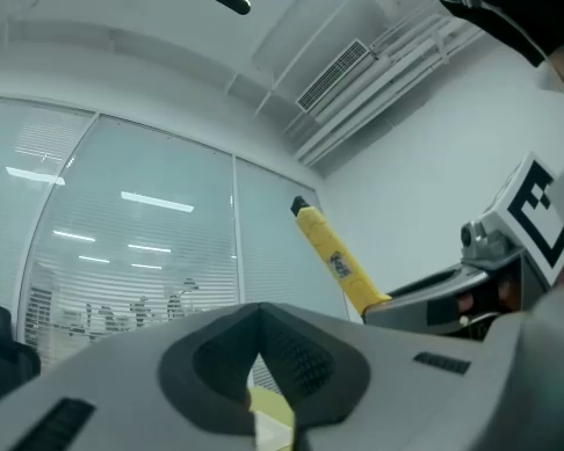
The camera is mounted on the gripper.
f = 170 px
Operator: Where along the depth axis is the knife, counting from the camera? Give it in centimeters.
Robot: 18.0 centimeters
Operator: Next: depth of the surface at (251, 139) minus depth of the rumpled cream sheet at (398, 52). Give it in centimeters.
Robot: rumpled cream sheet not found
